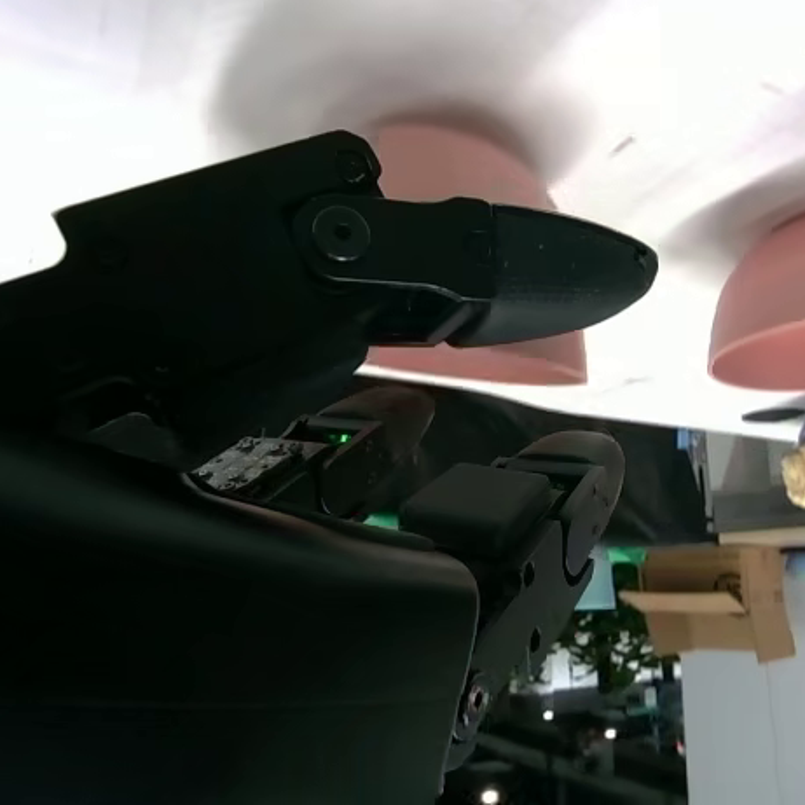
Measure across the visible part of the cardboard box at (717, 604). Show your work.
True span: about 42.9 cm
Endpoints: (627, 604), (783, 604)
Span in pixels = 783 - 627 = 156 px
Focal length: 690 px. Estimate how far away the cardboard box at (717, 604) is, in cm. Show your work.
Distance from the camera = focal length * true span / span in pixels = 690 * 42.9 / 156 = 189.8 cm
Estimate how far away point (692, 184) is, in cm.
28.1
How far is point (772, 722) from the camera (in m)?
1.986
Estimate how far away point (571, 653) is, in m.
3.729
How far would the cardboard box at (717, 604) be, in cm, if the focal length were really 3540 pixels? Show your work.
Distance from the camera = focal length * true span / span in pixels = 3540 * 42.9 / 156 = 973.5 cm
